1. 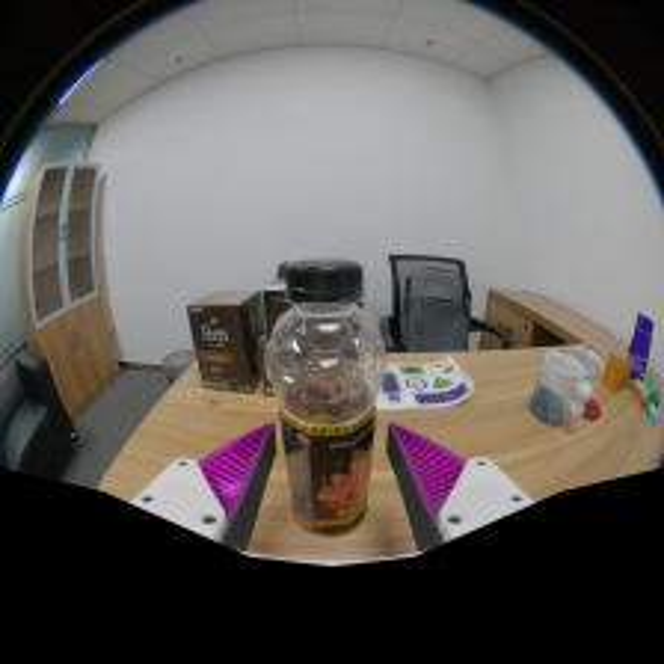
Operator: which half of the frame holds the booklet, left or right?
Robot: right
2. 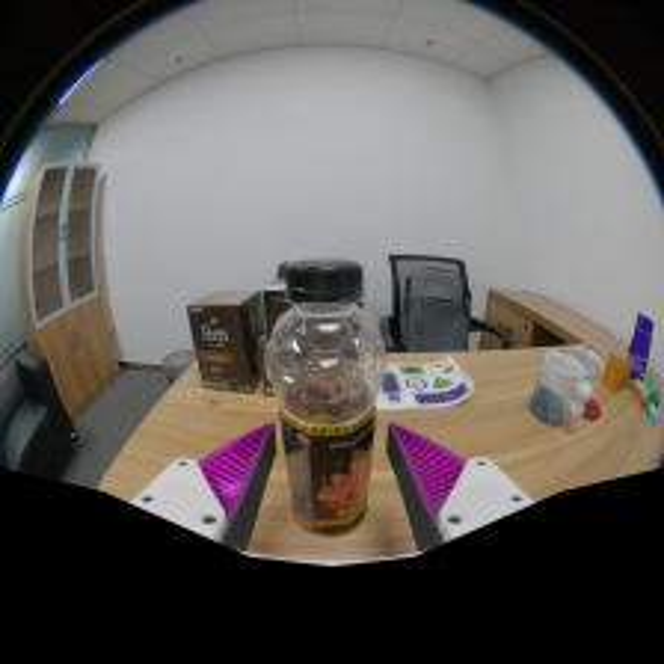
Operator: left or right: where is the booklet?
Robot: right
